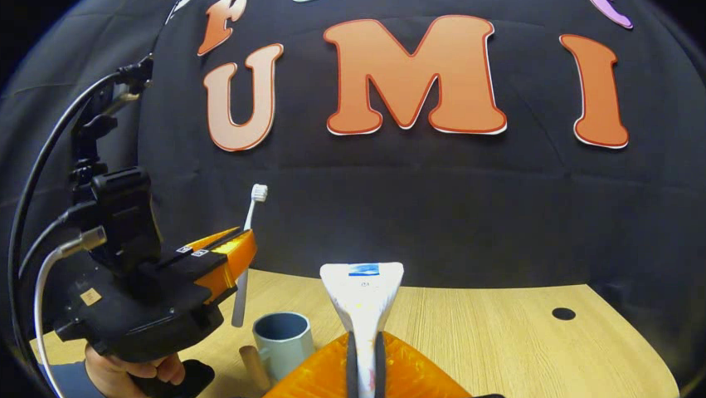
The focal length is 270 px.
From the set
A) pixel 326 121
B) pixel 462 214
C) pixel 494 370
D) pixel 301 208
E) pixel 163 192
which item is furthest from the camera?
pixel 163 192

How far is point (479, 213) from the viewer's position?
1.602 ft

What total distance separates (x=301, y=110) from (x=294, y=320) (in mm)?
487

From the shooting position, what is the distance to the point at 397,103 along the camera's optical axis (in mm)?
493

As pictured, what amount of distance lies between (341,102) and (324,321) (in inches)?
19.64

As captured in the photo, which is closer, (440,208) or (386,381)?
(386,381)

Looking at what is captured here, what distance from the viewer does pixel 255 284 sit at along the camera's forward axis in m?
0.608

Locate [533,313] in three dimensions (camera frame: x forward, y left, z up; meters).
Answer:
(0.383, -0.354, -0.246)

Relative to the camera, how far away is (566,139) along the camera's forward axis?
382 millimetres

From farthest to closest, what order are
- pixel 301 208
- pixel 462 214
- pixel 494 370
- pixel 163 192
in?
pixel 163 192, pixel 301 208, pixel 462 214, pixel 494 370

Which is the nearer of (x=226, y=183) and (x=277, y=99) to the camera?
(x=277, y=99)

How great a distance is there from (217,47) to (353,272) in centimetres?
87.5

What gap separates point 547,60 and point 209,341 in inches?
34.79

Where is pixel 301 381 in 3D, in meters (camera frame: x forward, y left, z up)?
(0.080, 0.022, -0.081)

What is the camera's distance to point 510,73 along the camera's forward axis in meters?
0.394

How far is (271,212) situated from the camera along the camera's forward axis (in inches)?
26.06

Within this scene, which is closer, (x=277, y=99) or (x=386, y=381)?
(x=386, y=381)

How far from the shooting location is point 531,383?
21.1cm

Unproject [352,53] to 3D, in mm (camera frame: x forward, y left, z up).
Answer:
(499, 5, 361)

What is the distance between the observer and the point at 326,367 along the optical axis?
0.093 metres

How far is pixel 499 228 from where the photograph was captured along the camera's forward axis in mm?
480

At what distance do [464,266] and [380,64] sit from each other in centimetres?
52.0

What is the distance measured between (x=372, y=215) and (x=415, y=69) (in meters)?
0.362
